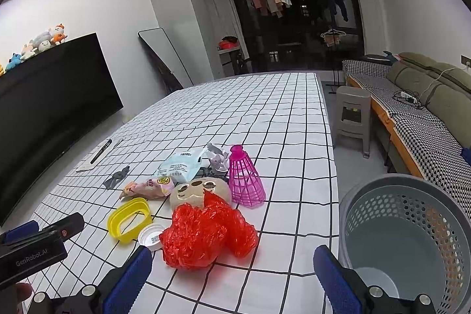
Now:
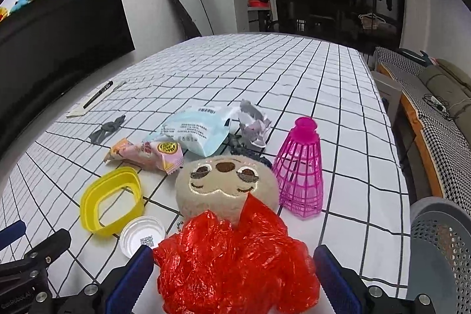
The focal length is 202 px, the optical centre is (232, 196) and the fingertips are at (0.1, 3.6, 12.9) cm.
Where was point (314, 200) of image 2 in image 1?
[254, 194]
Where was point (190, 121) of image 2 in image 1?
[176, 162]
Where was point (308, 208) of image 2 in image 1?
[252, 200]
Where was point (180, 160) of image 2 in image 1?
[172, 187]
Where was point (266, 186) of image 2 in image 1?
[220, 189]
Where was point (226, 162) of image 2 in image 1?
[197, 181]
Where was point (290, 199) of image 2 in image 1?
[240, 197]
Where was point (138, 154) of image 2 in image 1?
[144, 188]
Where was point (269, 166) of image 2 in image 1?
[228, 181]
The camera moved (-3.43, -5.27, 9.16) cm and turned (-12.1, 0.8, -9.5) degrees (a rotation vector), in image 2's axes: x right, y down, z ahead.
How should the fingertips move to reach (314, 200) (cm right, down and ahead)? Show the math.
Match in image 1: (254, 194)
Lens distortion: small
With the camera's turn undone = (254, 194) rotated by (12.1, -0.8, 9.5) degrees = (255, 154)
Disparity in x = 255 - 314 = -59 px
Pixels from centre = 255 - 232 = 23 px
Depth = (focal length * move right - pixels from centre * move ahead) / disparity = (202 * (-3.43) - 23 * 9.16) / (-59) = (-692.86 - 210.68) / (-59) = -903.54 / (-59) = 15.3 cm
Right of the camera: about 6.6 cm
Down from the camera: about 0.3 cm
From the fingertips = (right, down, depth) - fingertips = (6.6, 0.3, 15.3) - (0.1, 3.6, 12.9) = (6.5, -3.3, 2.4) cm
Between the fingers? no
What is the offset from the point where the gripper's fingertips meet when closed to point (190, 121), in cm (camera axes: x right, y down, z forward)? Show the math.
Match in image 1: (176, 162)
Lens distortion: too large to triangulate
Depth: about 19.2 cm
Right of the camera: about -4.2 cm
Down from the camera: about -7.7 cm
From the fingertips = (right, down, depth) - fingertips = (-4.2, -7.7, 19.2) - (0.1, 3.6, 12.9) = (-4.3, -11.3, 6.3) cm
Between the fingers? no
